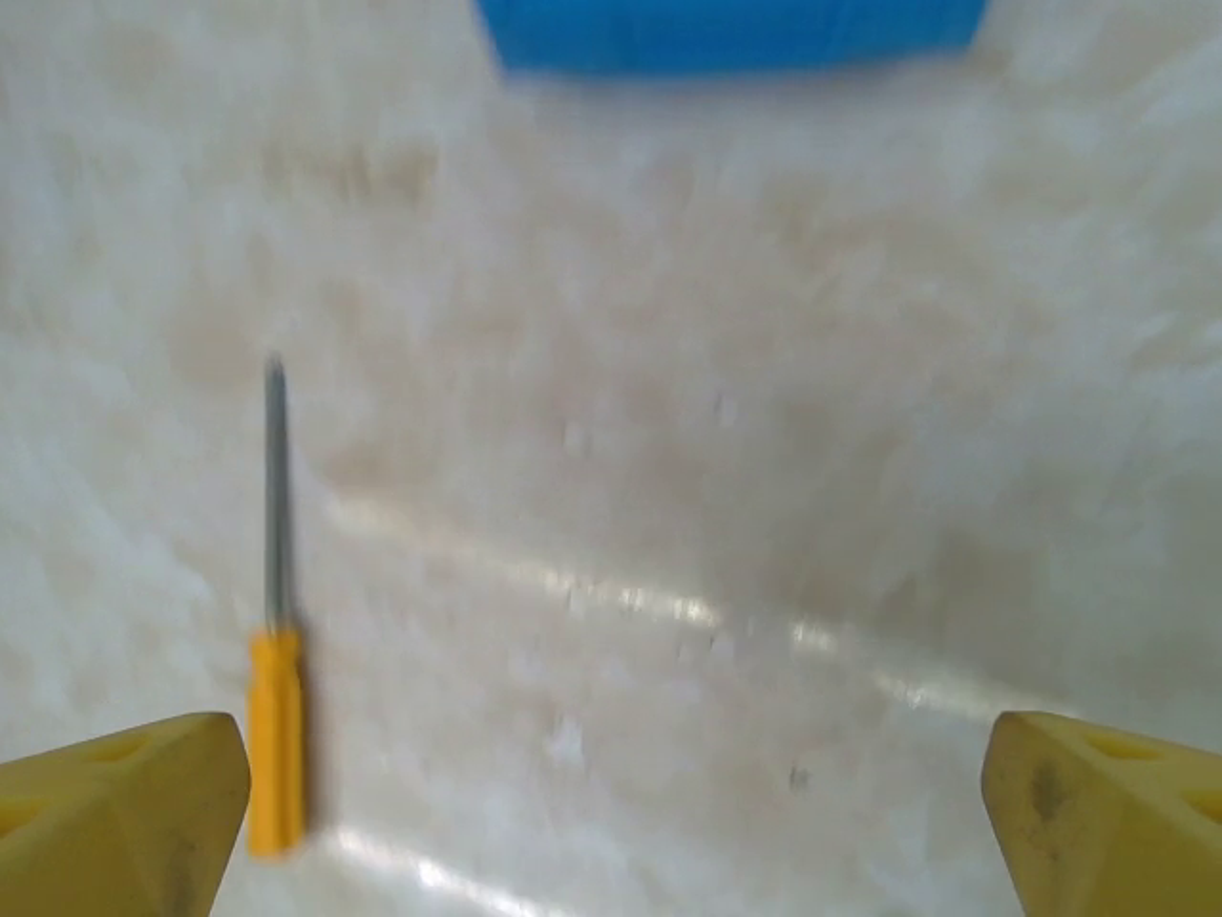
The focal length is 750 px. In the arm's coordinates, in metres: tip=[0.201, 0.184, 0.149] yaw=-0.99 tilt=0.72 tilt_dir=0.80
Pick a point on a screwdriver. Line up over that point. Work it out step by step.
Screwdriver: at (279, 650)
Where the gripper would land: (697, 693)
Gap right in the image ≈ -0.133 m
Gap up in the image ≈ 0.012 m
Image right, in the arm's axes = (cos(yaw), sin(yaw)) = (cos(-0.99), sin(-0.99)) = (0.549, -0.836)
Image up, in the arm's axes = (-sin(yaw), cos(yaw)) = (0.836, 0.549)
Move = gap right × image right + gap up × image up = -0.133 × (0.549, -0.836) + 0.012 × (0.836, 0.549) = (-0.063, 0.118) m
Target = tip + move = (0.201, 0.184) + (-0.063, 0.118) = (0.138, 0.302) m
Distance to move = √((-0.063)² + 0.118²) = 0.134 m
Lined up already (within 0.02 m)? 0.134 ≥ 0.02, so no
